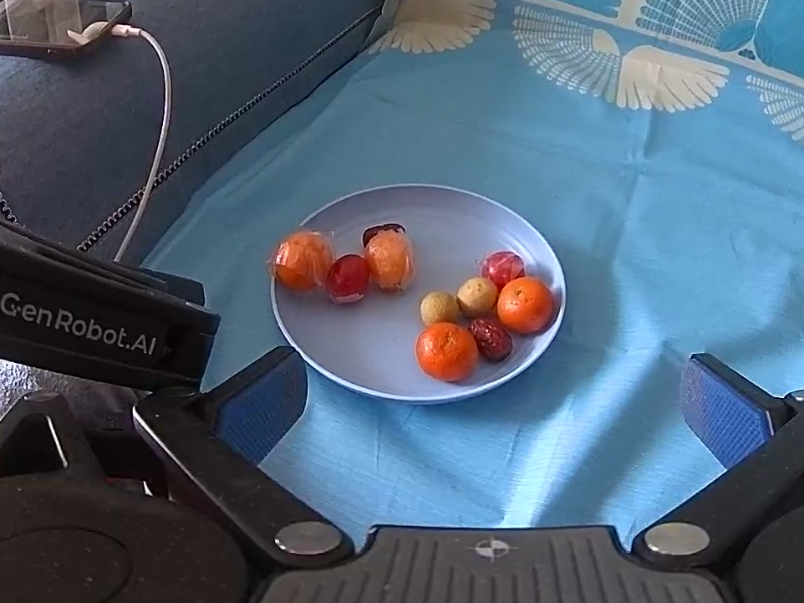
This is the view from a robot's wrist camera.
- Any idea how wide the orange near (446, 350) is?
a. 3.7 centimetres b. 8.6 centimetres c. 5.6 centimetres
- a.
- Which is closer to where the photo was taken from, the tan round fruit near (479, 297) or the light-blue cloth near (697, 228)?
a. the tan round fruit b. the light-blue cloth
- a.
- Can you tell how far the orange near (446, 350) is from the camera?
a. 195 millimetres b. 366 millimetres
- b.
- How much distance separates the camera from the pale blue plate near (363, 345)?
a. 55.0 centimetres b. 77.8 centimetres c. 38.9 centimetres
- c.
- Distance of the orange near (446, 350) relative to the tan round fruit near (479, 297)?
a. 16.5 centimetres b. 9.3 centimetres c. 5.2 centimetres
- c.
